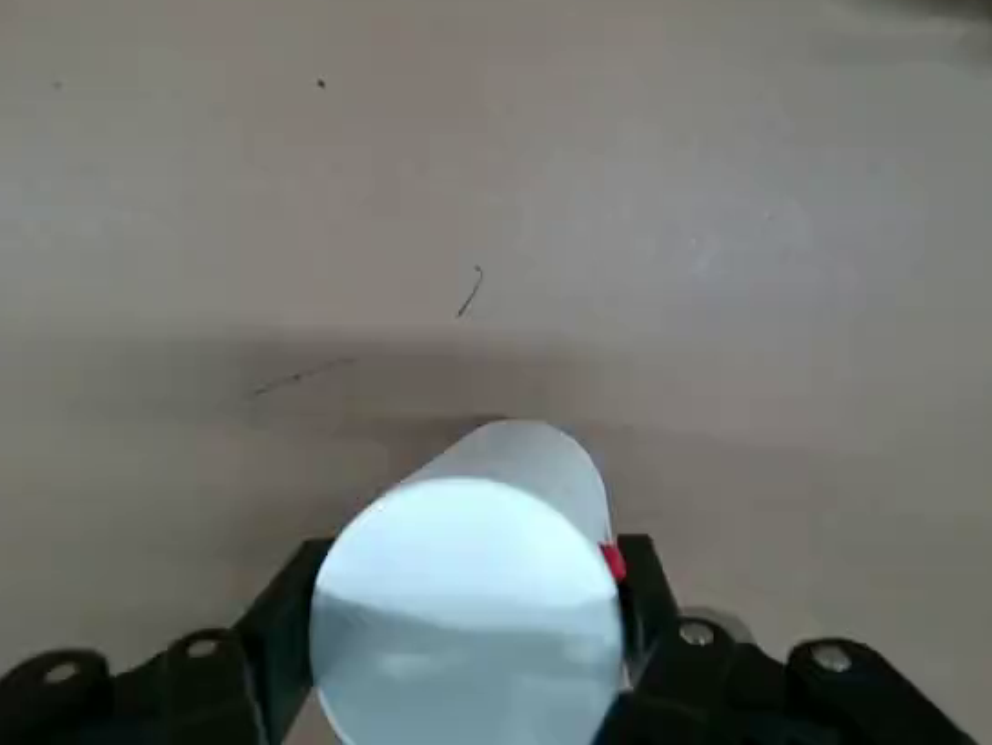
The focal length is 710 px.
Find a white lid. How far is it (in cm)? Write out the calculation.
Pixel: (466, 625)
Endpoints: (312, 611), (617, 611)
Apparent span = 617 - 312 = 305 px
Physical span: about 5.4 cm
Depth = focal length * physical span / apparent span = 710 * 5.4 / 305 = 12.6 cm
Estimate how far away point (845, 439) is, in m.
0.256
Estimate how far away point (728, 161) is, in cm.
25.6
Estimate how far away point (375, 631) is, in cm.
12.3
